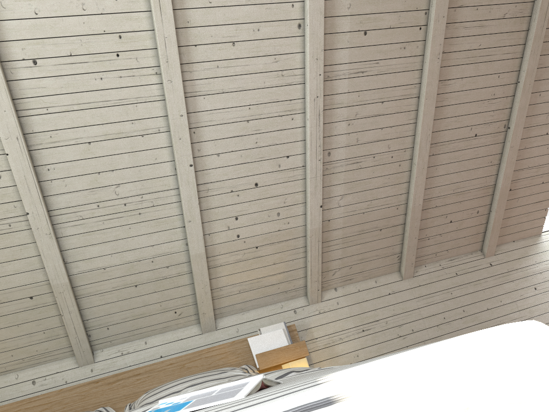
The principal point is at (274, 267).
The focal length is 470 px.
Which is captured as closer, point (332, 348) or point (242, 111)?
point (242, 111)

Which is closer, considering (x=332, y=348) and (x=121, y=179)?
(x=121, y=179)

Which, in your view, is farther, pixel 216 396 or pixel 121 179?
pixel 121 179

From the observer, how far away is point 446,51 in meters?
2.20

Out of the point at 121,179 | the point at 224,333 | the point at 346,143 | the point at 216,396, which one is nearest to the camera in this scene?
the point at 216,396

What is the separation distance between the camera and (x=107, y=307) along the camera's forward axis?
219 cm

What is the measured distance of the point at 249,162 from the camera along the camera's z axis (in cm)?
210

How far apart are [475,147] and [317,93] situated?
1038mm

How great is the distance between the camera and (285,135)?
2107mm

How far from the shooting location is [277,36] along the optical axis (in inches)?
74.5

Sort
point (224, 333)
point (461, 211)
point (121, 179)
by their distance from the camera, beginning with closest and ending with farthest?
point (121, 179), point (224, 333), point (461, 211)

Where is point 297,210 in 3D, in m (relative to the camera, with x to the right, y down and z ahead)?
(0.11, -0.28, 2.31)

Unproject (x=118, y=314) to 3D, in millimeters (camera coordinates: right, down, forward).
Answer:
(-735, 221, 2225)

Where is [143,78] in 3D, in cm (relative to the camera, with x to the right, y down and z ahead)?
(-50, -71, 179)

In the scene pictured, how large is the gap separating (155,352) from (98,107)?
117 centimetres

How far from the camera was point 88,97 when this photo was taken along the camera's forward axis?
68.9 inches

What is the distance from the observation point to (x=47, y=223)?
1.87 metres

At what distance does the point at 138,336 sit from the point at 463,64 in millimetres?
2057

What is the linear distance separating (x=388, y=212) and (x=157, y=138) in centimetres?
127

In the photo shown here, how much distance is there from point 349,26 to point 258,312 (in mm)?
1416

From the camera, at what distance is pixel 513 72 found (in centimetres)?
240

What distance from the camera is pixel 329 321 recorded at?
102 inches

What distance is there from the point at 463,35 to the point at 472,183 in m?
0.79
